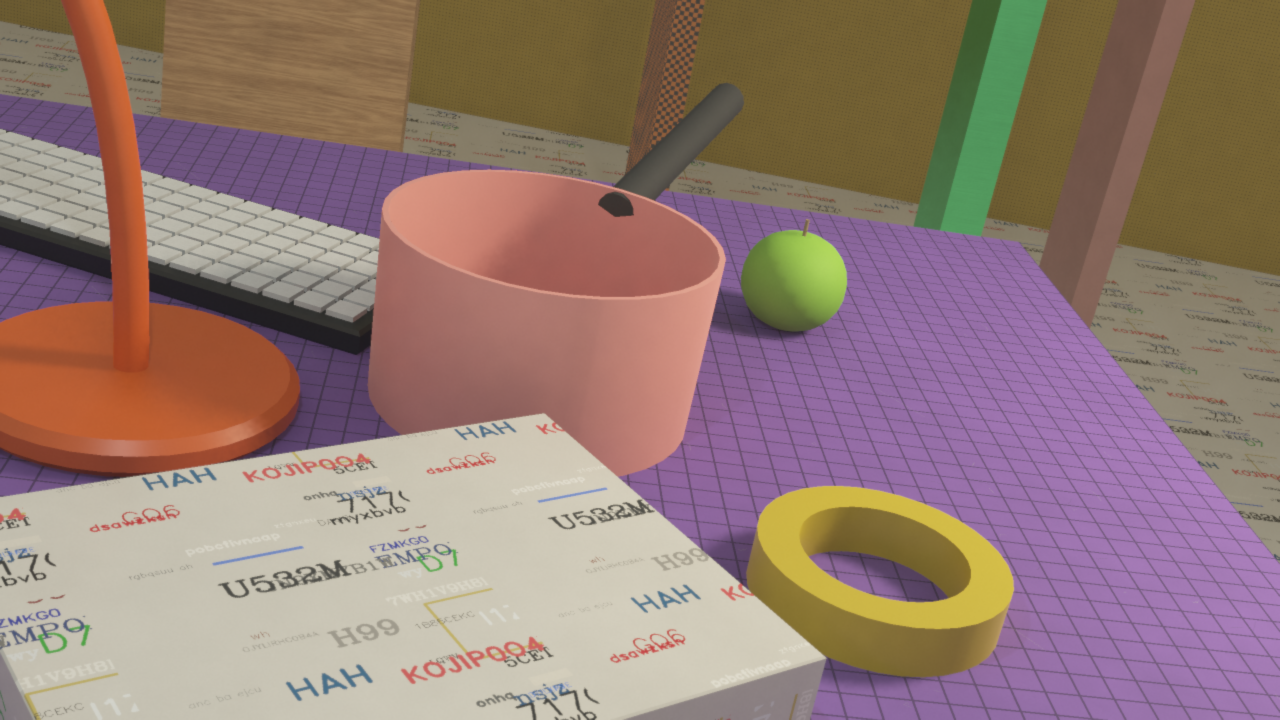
In camera coordinates, the pot seen at (546, 339) has a depth of 69.5 cm.
Measured from the camera, the keyboard seen at (195, 245) is 86.6 cm away.
Between the spot at (703, 141) and the spot at (230, 14), the lens is nearest to the spot at (703, 141).
The camera depth at the spot at (78, 329) is 74.5 cm.
